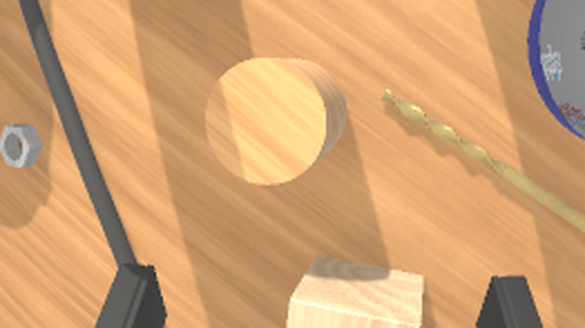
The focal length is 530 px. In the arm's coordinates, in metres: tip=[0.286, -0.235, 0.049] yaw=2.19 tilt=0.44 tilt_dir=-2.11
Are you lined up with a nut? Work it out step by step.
Nut: at (14, 148)
Where the gripper would land: (336, 269)
Gap right in the image ≈ -0.107 m
Gap up in the image ≈ 0.027 m
Image right, in the arm's axes = (cos(yaw), sin(yaw)) = (cos(2.19), sin(2.19)) = (-0.580, 0.814)
Image up, in the arm's axes = (-sin(yaw), cos(yaw)) = (-0.814, -0.580)
Move = gap right × image right + gap up × image up = -0.107 × (-0.580, 0.814) + 0.027 × (-0.814, -0.580) = (0.040, -0.103) m
Target = tip + move = (0.286, -0.235) + (0.040, -0.103) = (0.326, -0.338) m
Distance to move = √(0.040² + (-0.103)²) = 0.110 m
Lined up (within 0.02 m)? 0.110 ≥ 0.02, so no
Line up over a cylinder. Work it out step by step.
Cylinder: at (273, 119)
Where the gripper would land: (336, 269)
Gap right in the image ≈ -0.010 m
Gap up in the image ≈ 0.043 m
Image right, in the arm's axes = (cos(yaw), sin(yaw)) = (cos(2.19), sin(2.19)) = (-0.580, 0.814)
Image up, in the arm's axes = (-sin(yaw), cos(yaw)) = (-0.814, -0.580)
Move = gap right × image right + gap up × image up = -0.010 × (-0.580, 0.814) + 0.043 × (-0.814, -0.580) = (-0.029, -0.033) m
Target = tip + move = (0.286, -0.235) + (-0.029, -0.033) = (0.257, -0.268) m
Distance to move = √((-0.029)² + (-0.033)²) = 0.044 m
Lined up before the move (within 0.02 m)? 0.044 ≥ 0.02, so no
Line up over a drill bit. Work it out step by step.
Drill bit: at (496, 166)
Where the gripper would land: (336, 269)
Gap right in the image ≈ 0.039 m
Gap up in the image ≈ 0.032 m
Image right, in the arm's axes = (cos(yaw), sin(yaw)) = (cos(2.19), sin(2.19)) = (-0.580, 0.814)
Image up, in the arm's axes = (-sin(yaw), cos(yaw)) = (-0.814, -0.580)
Move = gap right × image right + gap up × image up = 0.039 × (-0.580, 0.814) + 0.032 × (-0.814, -0.580) = (-0.049, 0.013) m
Target = tip + move = (0.286, -0.235) + (-0.049, 0.013) = (0.237, -0.222) m
Distance to move = √((-0.049)² + 0.013²) = 0.051 m
Lined up before the move (within 0.02 m)? 0.051 ≥ 0.02, so no
